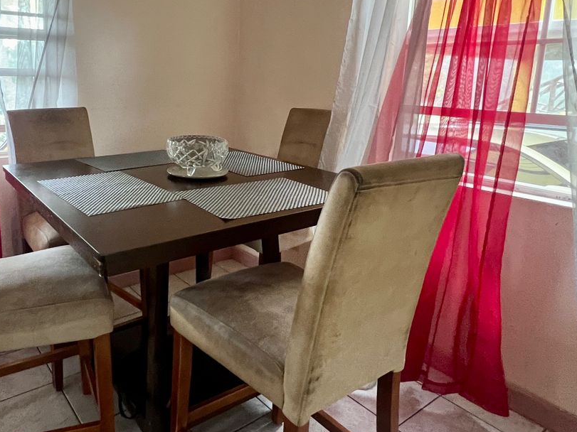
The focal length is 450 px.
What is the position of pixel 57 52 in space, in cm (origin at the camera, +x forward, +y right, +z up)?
(190, -111, 78)

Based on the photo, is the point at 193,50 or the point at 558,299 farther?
the point at 193,50

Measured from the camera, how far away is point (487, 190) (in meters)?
1.74

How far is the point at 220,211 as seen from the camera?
121 cm

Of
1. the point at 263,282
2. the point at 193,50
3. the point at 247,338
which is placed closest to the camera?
the point at 247,338

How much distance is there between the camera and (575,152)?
157 cm

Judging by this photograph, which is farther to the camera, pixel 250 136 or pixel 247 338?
pixel 250 136

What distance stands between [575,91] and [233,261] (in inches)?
79.8

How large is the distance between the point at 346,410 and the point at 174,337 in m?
0.83

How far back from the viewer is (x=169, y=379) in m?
1.37

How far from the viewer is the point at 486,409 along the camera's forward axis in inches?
74.7

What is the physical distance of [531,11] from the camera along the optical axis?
5.10 ft

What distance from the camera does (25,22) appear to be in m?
1.76

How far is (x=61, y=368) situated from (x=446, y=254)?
152 cm

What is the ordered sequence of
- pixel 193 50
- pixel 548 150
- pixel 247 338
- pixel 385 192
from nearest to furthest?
1. pixel 385 192
2. pixel 247 338
3. pixel 548 150
4. pixel 193 50

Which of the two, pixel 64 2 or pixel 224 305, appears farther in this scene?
pixel 64 2

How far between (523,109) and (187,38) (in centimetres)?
176

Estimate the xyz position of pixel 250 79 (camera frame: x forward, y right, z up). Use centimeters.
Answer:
(272, -25, 87)

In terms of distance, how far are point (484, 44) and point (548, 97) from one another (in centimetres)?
27

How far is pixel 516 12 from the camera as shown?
1584 mm

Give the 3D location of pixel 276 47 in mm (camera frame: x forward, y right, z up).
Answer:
(2528, -86, 987)

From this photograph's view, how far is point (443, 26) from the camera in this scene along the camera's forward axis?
173 cm

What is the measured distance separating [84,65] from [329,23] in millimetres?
1282
